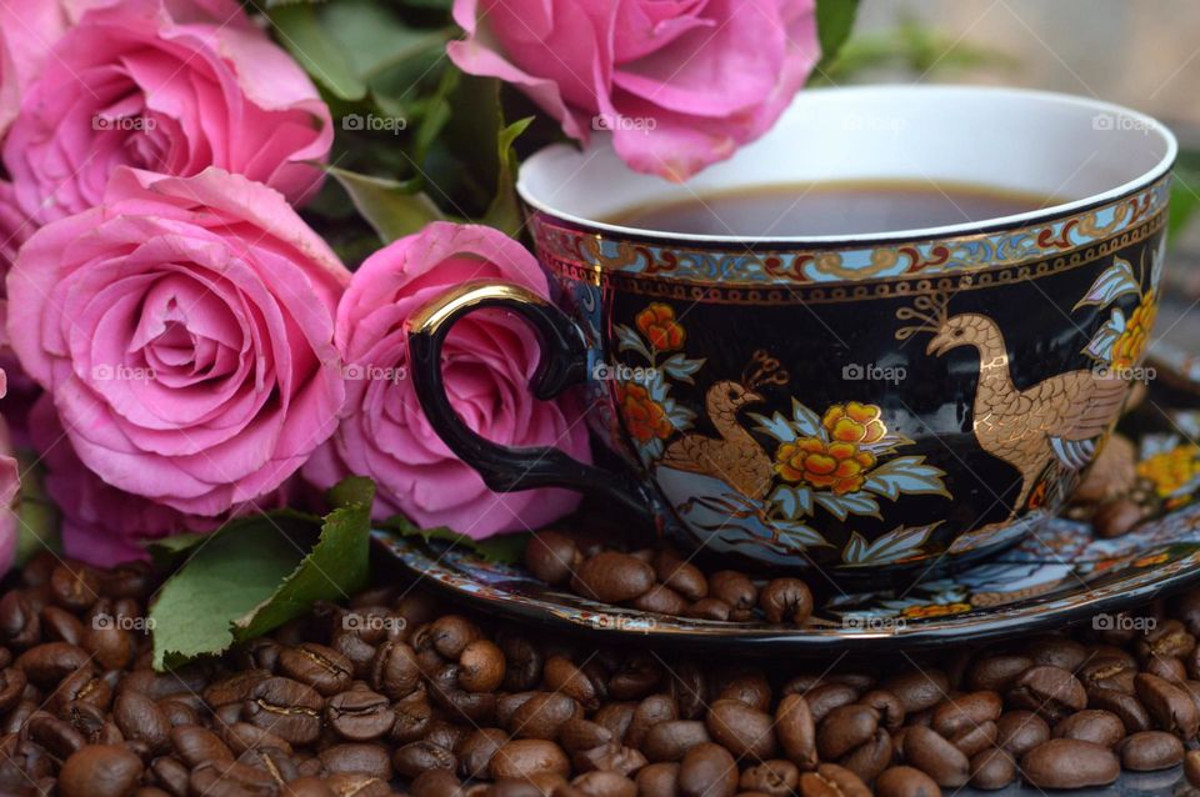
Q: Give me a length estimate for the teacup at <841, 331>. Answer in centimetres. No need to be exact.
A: 10
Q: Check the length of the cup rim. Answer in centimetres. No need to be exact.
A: 8
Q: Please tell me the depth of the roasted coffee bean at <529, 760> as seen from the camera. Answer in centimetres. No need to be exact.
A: 25
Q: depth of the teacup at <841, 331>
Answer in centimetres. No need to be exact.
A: 26
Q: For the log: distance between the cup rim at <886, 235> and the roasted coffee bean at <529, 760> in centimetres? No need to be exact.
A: 8
